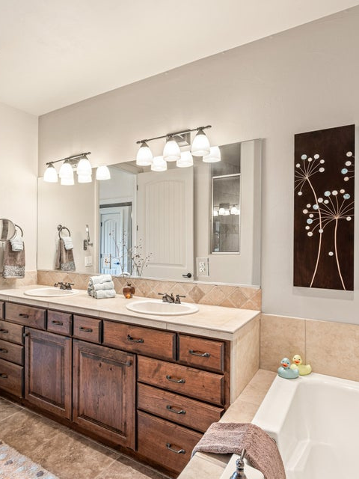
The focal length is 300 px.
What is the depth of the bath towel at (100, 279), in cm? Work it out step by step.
Edges: (88, 281), (112, 277)
Physical size ~ 19.6 cm
Apparent size = sqrt((112 - 88)**2 + (281 - 277)**2) = 24 px
Depth = focal length * physical size / apparent size = 300 * 19.6 / 24 = 245.0 cm
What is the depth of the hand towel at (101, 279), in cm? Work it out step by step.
Edges: (88, 281), (112, 277)
Physical size ~ 19.6 cm
Apparent size = sqrt((112 - 88)**2 + (281 - 277)**2) = 24 px
Depth = focal length * physical size / apparent size = 300 * 19.6 / 24 = 245.0 cm
